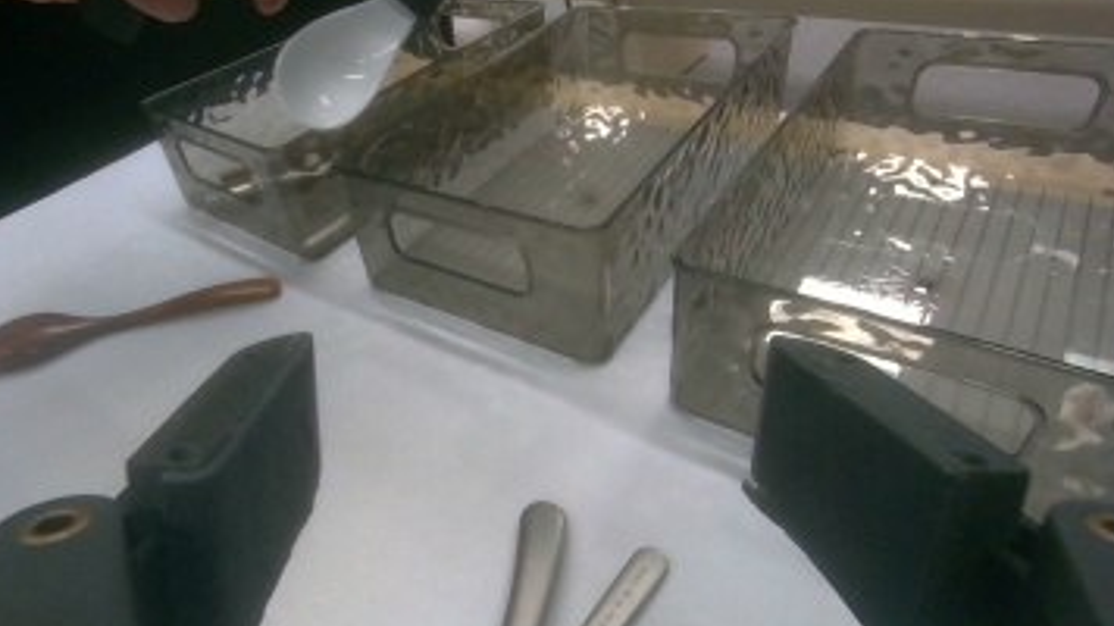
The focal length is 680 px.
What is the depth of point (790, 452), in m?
0.09
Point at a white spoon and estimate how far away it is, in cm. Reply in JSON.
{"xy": [336, 57], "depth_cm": 30.6}
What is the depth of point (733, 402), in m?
0.27
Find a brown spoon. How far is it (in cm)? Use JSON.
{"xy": [39, 336], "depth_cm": 38.1}
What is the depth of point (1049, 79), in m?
0.38
